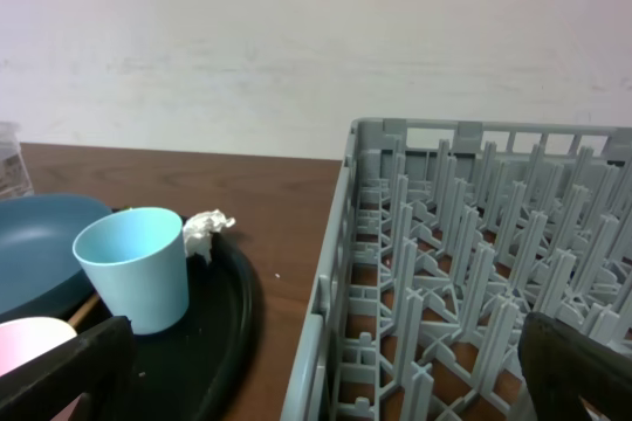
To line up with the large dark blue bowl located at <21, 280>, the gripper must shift left.
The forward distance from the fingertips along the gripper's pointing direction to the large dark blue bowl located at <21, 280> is 228 mm.
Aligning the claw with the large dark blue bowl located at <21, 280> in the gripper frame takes 297 mm to the left and 143 mm down.
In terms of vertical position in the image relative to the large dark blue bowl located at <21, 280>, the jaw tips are further down.
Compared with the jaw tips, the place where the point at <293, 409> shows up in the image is lower.
